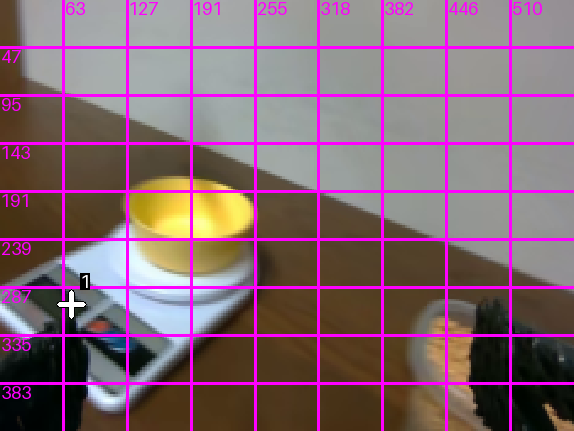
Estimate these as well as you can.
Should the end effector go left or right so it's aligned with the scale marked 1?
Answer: Left
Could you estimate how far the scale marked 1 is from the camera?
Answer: Approximately 31.5 cm
